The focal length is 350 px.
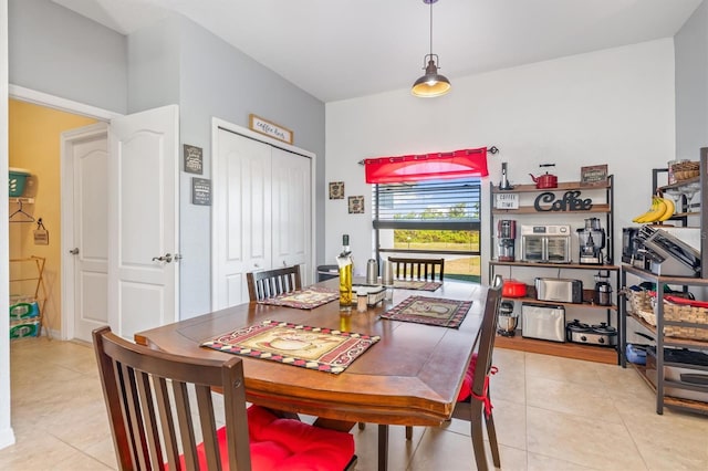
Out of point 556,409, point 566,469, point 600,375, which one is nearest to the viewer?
point 566,469

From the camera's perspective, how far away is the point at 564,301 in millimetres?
3168

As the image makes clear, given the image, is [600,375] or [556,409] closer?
[556,409]

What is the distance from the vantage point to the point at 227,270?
3174 mm

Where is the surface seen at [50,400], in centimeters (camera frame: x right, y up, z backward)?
(-207, -113, -236)

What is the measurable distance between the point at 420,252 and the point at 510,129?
167 centimetres

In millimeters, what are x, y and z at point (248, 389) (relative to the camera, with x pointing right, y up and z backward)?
(-299, -437, -982)

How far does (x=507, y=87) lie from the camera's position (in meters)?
3.67

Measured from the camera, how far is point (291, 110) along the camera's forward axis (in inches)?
158

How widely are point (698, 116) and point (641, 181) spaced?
65 cm

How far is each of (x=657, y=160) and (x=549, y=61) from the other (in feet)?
4.52

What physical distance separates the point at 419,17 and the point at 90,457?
3564mm

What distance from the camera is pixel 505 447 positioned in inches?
73.6

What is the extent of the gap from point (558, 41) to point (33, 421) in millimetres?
4866

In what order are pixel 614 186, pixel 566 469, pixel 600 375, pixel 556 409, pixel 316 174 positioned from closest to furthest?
pixel 566 469 → pixel 556 409 → pixel 600 375 → pixel 614 186 → pixel 316 174

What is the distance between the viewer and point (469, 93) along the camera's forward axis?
384cm

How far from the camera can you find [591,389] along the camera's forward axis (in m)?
2.51

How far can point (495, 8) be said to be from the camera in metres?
2.63

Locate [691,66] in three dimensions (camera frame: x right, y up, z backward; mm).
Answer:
(2721, 1358, -2793)

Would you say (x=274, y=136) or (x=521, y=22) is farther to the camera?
(x=274, y=136)

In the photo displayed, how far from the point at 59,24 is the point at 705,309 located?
4.86 metres

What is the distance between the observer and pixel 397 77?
152 inches

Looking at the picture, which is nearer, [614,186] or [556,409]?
[556,409]
